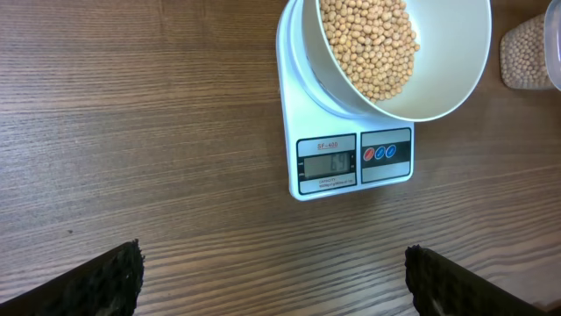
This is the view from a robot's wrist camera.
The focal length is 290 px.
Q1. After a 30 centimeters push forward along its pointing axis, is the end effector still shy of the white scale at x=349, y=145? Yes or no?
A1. No.

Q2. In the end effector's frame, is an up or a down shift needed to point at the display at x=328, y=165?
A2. Down.

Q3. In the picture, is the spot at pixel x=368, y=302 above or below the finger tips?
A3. Below.

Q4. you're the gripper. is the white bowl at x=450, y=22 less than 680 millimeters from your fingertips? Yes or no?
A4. Yes.

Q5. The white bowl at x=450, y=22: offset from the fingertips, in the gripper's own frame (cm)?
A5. 15.8 centimeters to the right, 7.1 centimeters up and 22.0 centimeters forward.

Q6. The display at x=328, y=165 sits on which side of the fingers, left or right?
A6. Right.

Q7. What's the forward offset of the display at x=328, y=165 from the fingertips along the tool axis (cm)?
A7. 18.3 centimeters.

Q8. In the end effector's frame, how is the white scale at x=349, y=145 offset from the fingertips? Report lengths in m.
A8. 0.069 meters to the right, 0.043 meters down and 0.196 meters forward.

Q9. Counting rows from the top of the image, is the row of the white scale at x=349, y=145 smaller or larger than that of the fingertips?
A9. Smaller.

